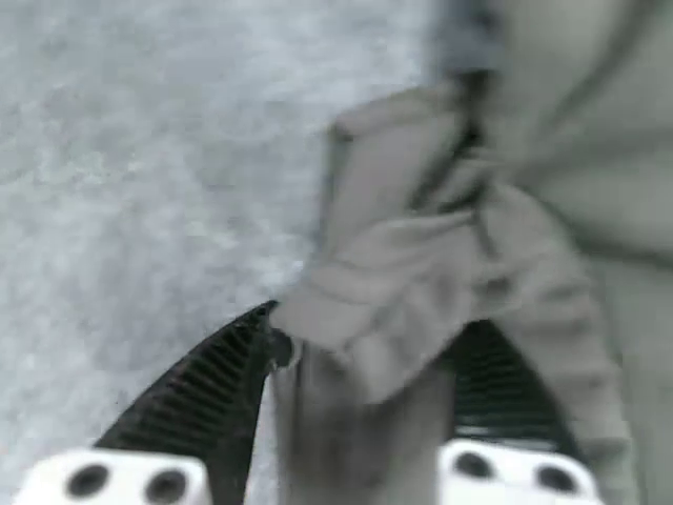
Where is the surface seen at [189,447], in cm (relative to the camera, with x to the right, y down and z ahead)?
(-2.4, 3.5, 8.3)

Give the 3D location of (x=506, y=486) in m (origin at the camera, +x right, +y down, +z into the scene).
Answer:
(0.027, 0.036, 0.072)

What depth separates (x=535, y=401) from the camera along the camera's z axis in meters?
0.094

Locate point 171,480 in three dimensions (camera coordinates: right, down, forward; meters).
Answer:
(-0.024, 0.036, 0.074)

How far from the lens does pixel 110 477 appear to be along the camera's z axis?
0.072 metres

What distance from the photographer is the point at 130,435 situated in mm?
83

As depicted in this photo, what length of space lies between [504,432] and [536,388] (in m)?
0.018

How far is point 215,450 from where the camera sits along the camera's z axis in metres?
0.083

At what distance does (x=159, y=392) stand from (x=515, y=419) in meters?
0.068

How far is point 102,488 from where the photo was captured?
0.234ft

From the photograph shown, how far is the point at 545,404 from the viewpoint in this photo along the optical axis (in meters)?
0.093

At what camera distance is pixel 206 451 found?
8.2cm

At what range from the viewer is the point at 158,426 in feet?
0.283

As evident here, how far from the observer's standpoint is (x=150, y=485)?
0.072 m
